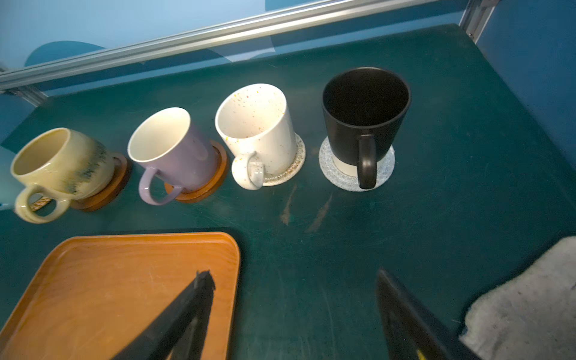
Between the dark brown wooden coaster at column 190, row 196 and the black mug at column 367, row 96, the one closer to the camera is the black mug.
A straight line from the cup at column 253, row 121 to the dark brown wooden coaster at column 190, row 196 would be 14.4cm long.
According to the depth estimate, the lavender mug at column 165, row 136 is 29.9cm from the camera.
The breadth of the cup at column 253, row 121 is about 8.1cm.
